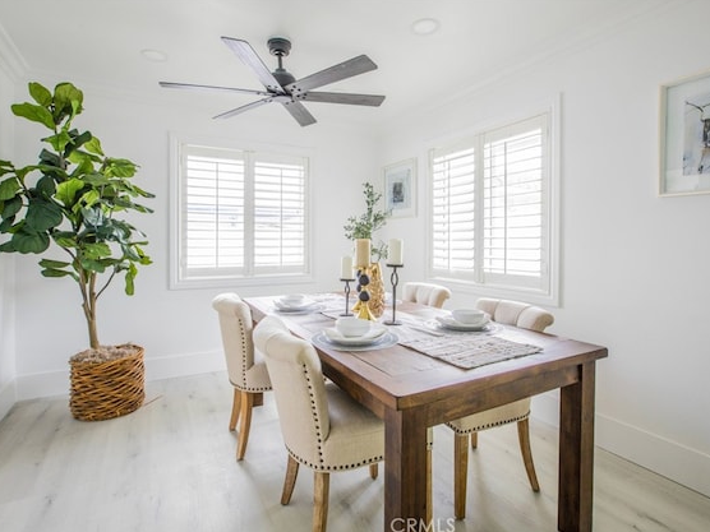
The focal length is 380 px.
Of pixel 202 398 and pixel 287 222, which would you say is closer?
pixel 202 398

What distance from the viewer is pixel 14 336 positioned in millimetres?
3061

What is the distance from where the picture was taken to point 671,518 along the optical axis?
1786 mm

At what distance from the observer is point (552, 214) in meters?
2.71

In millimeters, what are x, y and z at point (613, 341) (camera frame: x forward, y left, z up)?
(2390, -1597, -466)

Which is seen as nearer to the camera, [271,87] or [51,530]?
[51,530]

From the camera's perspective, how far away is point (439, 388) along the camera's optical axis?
121 cm

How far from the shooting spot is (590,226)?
2504 millimetres

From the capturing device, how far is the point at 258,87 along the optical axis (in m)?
3.33

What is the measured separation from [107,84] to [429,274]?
335cm

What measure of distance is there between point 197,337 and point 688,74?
13.4 ft

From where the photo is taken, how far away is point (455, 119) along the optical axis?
3.52m

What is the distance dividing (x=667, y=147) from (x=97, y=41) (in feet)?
11.7

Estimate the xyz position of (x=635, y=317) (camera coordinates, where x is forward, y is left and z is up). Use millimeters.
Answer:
(2287, -1655, -302)

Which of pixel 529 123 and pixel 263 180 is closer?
pixel 529 123

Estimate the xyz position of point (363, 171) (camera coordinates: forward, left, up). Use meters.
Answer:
(4.64, -0.10, 1.14)

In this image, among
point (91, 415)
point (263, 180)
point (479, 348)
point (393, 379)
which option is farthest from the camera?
point (263, 180)

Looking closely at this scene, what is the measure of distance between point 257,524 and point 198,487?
0.46 m

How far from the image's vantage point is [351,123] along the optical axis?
440 cm

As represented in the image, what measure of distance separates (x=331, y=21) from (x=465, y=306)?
7.98 feet

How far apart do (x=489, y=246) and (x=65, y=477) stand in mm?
3204

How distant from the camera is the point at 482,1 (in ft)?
7.07

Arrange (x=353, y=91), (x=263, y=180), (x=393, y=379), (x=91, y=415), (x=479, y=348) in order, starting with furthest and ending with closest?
1. (x=263, y=180)
2. (x=353, y=91)
3. (x=91, y=415)
4. (x=479, y=348)
5. (x=393, y=379)
